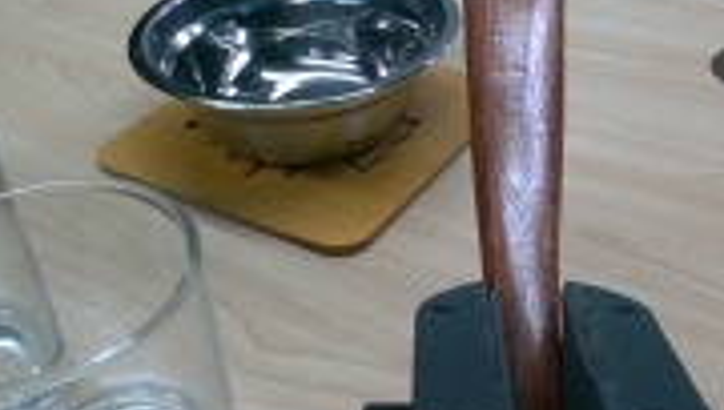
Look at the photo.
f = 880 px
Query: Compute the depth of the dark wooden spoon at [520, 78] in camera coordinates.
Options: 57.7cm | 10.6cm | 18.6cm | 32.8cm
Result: 10.6cm
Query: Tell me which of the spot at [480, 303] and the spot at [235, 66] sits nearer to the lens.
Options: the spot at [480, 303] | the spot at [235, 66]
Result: the spot at [480, 303]
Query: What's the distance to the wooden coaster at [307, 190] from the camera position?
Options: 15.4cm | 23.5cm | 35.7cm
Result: 35.7cm
